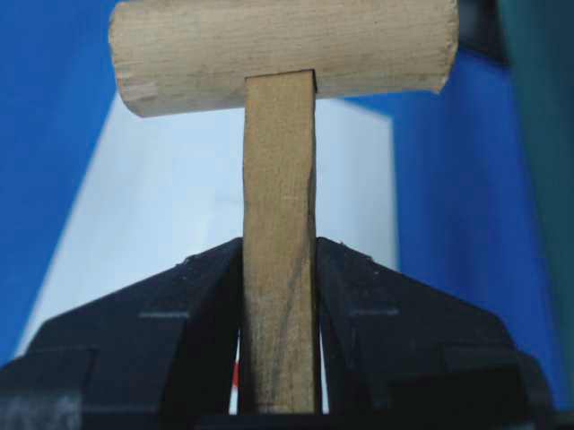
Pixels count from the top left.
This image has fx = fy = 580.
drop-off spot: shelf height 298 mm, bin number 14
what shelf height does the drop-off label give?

298 mm

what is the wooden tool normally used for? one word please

hammering

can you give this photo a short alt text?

wooden mallet held by a black gripper

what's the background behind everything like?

it's a blurry blue surface with a white sheet-like area on it.

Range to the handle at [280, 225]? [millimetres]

Approximately 127 millimeters.

